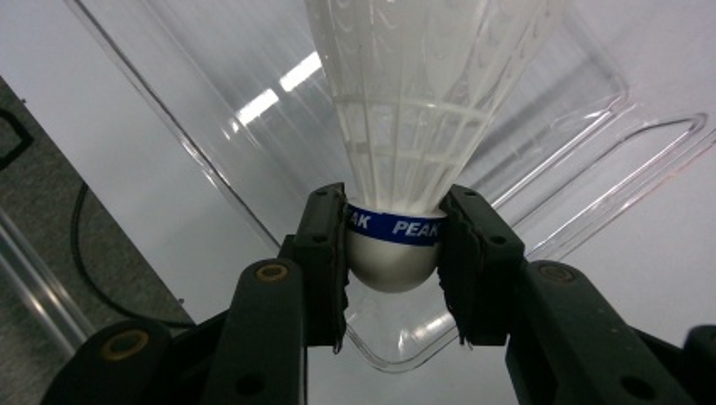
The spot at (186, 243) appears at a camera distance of 18 cm.
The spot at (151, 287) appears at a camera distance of 84 cm.
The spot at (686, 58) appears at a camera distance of 17 cm.
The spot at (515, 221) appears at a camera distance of 17 cm.
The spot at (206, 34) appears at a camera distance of 17 cm.
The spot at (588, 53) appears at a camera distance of 17 cm.
